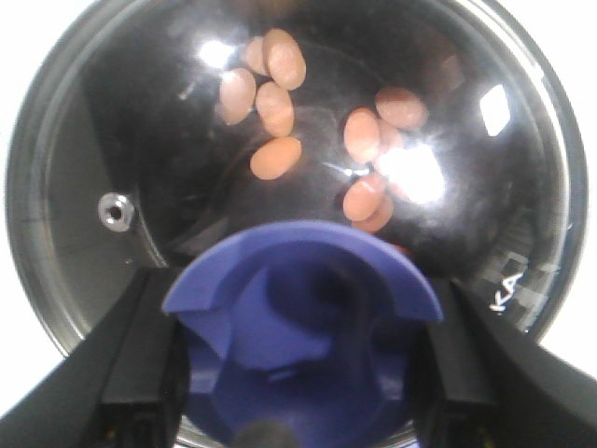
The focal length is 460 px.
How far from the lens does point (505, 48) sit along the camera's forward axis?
180 millimetres

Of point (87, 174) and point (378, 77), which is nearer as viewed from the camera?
point (87, 174)

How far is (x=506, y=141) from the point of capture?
0.644 feet

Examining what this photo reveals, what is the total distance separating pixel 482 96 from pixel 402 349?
14.1cm

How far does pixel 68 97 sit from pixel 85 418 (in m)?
0.115

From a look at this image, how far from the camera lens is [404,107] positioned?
8.73 inches

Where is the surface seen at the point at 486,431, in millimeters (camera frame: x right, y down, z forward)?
(32, 39, 79)

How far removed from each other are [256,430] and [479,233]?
0.553ft

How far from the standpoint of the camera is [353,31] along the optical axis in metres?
0.211

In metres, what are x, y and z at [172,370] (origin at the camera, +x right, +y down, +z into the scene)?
(-0.023, 0.030, 0.083)

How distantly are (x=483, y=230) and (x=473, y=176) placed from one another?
25 millimetres

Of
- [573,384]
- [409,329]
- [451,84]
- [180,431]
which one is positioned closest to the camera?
[573,384]

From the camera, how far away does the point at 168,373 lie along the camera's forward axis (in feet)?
0.266

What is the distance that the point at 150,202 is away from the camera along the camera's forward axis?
0.222m

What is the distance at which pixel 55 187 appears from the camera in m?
0.159

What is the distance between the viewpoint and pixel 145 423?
0.075 meters

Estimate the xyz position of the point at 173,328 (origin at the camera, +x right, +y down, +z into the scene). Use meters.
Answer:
(-0.024, 0.024, 0.088)

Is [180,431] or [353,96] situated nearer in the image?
[180,431]

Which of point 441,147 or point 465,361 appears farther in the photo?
point 441,147

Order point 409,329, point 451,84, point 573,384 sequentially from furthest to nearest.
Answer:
point 451,84 > point 409,329 > point 573,384

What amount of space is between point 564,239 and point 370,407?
0.118 metres

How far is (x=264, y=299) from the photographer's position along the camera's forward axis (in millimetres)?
100

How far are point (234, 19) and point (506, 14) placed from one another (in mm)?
111
